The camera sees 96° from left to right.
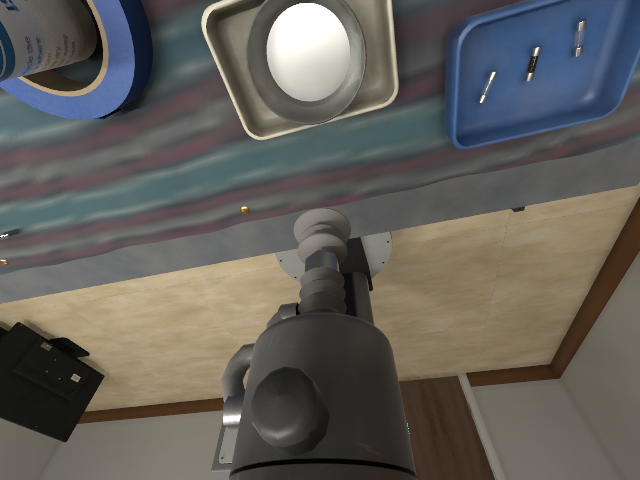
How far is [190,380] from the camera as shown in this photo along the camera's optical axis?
7.560 feet

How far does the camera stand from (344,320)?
70 mm

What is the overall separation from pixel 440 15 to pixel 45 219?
392mm

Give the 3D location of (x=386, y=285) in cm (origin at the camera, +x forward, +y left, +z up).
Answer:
(155.0, -36.1, -24.7)

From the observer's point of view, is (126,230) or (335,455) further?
(126,230)

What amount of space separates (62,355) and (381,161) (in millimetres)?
2563

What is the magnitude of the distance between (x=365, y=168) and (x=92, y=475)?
134.06 inches

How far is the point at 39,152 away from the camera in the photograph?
0.802 ft

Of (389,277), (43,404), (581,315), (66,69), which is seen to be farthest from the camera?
(43,404)

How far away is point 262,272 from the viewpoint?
1491 mm

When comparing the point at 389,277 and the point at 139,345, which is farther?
the point at 139,345

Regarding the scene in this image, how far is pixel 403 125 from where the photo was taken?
0.749 ft

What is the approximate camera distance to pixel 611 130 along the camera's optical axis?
230 mm

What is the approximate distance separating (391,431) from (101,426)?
364.7cm

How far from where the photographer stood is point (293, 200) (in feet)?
0.896

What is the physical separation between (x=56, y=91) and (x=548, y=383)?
9.142ft

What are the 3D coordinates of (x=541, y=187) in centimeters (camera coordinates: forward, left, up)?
(26.4, -20.5, 4.9)

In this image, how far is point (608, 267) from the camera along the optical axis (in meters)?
1.407

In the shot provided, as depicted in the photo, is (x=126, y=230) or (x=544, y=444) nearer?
(x=126, y=230)

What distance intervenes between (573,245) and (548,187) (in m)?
1.478

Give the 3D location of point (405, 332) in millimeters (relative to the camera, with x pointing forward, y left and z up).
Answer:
(1840, -550, -595)

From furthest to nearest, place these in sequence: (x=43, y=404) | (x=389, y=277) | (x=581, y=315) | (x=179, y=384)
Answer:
(x=179, y=384), (x=43, y=404), (x=581, y=315), (x=389, y=277)

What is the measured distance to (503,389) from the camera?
2056mm
